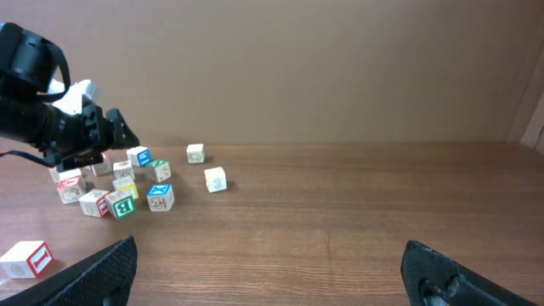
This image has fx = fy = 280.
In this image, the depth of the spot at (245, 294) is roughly 11 in.
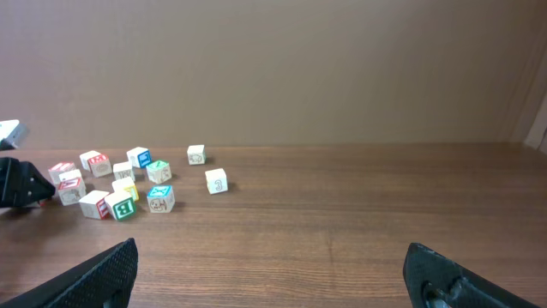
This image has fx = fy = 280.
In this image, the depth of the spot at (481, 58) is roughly 22 in.
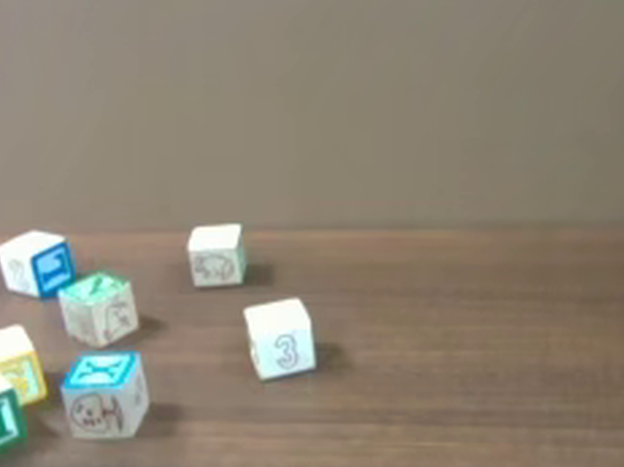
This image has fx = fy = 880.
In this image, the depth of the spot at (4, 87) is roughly 26 in.
